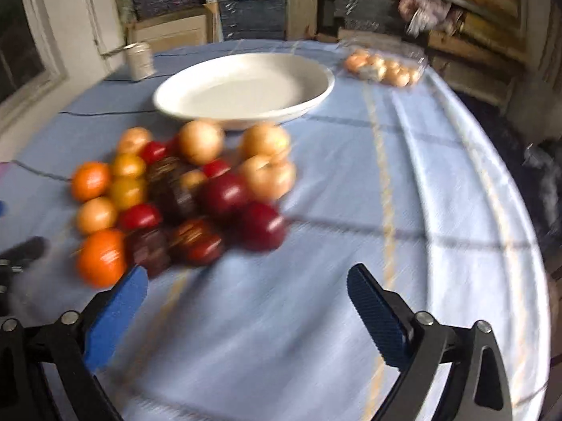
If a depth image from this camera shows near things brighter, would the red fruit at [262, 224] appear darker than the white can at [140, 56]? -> no
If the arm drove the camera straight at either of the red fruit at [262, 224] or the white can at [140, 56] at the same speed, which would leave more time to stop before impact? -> the white can
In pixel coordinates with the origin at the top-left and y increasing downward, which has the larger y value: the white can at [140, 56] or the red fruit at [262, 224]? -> the red fruit
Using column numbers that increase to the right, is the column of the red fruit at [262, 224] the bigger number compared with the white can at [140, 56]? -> yes
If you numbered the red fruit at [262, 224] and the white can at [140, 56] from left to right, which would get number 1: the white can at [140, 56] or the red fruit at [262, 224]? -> the white can
